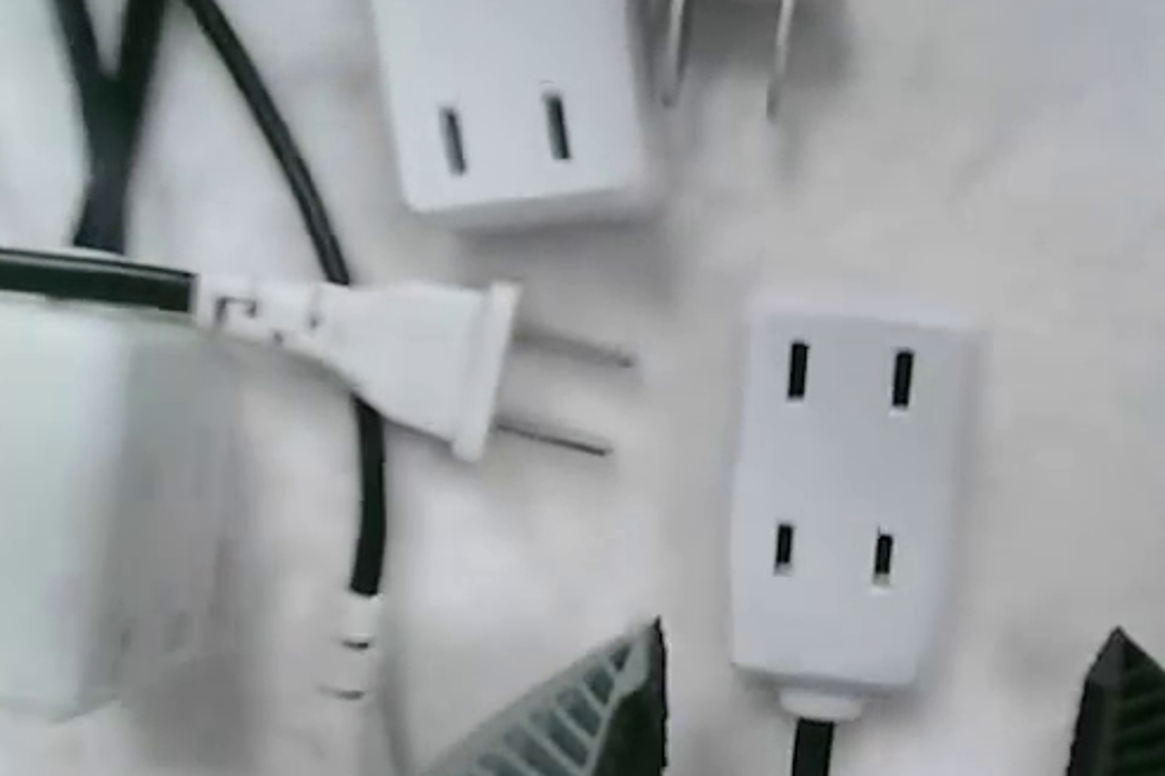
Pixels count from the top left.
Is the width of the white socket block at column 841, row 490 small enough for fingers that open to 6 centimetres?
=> Yes
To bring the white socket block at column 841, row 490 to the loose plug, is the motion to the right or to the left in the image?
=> left
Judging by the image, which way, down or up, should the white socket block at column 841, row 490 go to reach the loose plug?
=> up
